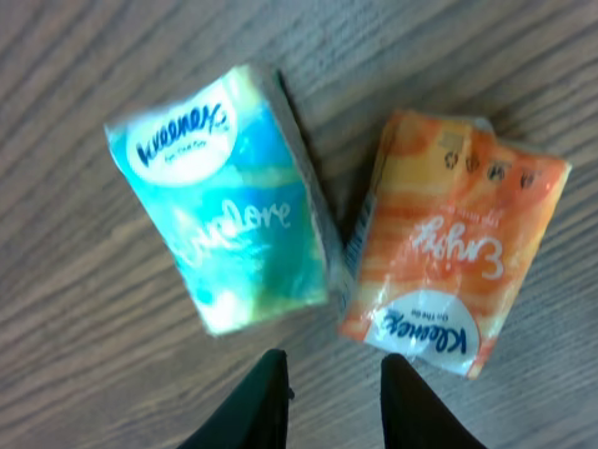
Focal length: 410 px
tool-frame up/down offset to the orange packet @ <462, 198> - 0.030 meters up
sideways move to the barcode @ <355, 250> - 0.005 meters to the right
the orange packet lateral side relative to the gripper - right
fingertip approach distance the orange packet - 0.034 meters
